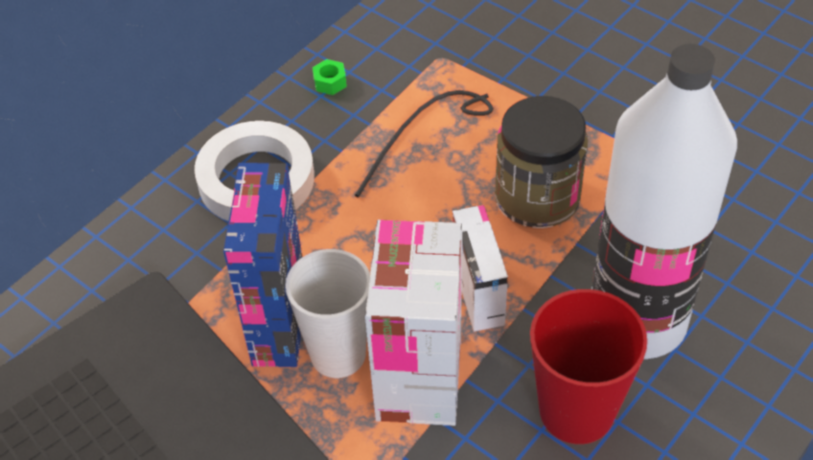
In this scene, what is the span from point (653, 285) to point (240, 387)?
35.5cm

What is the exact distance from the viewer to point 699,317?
1054 mm

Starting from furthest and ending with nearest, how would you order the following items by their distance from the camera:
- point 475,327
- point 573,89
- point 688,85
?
1. point 573,89
2. point 475,327
3. point 688,85

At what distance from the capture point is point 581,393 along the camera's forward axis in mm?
895

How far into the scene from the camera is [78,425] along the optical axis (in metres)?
0.990

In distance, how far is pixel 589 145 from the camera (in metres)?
1.185

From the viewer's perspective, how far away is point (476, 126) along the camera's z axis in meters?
1.206

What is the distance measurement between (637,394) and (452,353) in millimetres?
195

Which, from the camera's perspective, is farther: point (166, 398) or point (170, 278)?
point (170, 278)

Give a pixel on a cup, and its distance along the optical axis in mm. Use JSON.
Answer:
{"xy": [585, 354], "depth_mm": 988}

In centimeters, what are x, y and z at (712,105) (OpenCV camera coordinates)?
(21.5, -8.7, 83.4)

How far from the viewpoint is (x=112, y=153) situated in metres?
2.292

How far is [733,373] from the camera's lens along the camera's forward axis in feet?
3.336

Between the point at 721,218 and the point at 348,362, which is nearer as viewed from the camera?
the point at 348,362

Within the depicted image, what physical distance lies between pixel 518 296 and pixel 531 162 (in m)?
0.122

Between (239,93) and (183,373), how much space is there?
4.689 ft

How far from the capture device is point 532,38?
128.7 cm

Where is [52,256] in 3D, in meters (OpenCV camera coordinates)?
(-0.333, 0.025, 1.119)
